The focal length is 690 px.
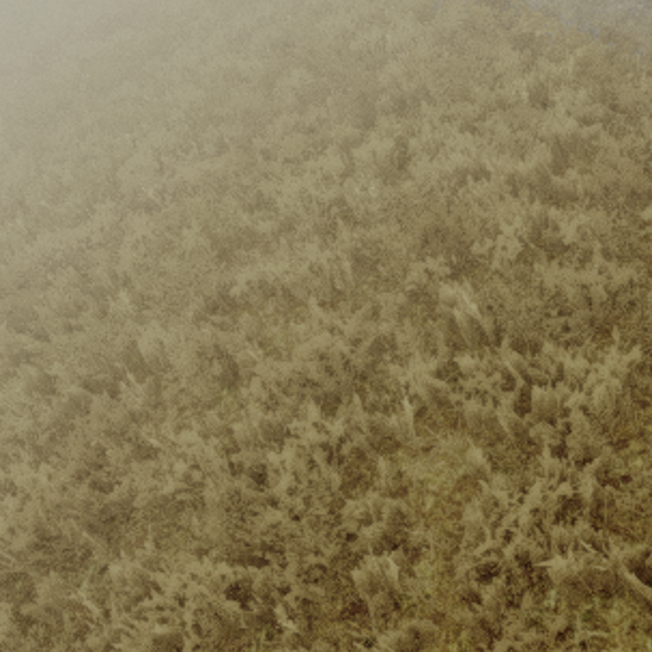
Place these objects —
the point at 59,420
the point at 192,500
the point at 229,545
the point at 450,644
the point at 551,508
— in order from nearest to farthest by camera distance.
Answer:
the point at 551,508 → the point at 450,644 → the point at 229,545 → the point at 192,500 → the point at 59,420

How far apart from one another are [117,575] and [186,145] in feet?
18.9

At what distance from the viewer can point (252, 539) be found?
14.2 feet

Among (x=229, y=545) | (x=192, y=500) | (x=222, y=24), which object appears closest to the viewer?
(x=229, y=545)

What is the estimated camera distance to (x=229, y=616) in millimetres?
4289

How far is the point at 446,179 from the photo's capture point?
19.0 ft

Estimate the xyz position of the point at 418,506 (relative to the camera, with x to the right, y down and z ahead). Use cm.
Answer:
(60, 110, 450)

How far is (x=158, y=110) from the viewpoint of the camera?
946 cm

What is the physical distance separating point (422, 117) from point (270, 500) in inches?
175

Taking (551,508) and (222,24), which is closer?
(551,508)

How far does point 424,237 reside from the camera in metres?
5.60

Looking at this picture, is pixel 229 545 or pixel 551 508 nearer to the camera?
pixel 551 508

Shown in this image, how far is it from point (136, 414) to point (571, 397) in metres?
3.56

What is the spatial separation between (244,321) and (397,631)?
3.12 m

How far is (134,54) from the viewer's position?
11.8 m

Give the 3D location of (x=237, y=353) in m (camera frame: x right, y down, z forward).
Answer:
(-0.70, 0.19, 5.75)

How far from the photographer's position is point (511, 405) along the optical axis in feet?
14.6

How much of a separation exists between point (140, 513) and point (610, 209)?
400 centimetres

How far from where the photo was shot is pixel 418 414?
4.95 metres

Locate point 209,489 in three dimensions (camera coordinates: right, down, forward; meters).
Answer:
(-0.80, 1.11, 5.10)

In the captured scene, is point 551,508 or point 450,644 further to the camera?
point 450,644

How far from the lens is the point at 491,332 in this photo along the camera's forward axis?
4.88 m

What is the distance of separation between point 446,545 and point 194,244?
385 centimetres
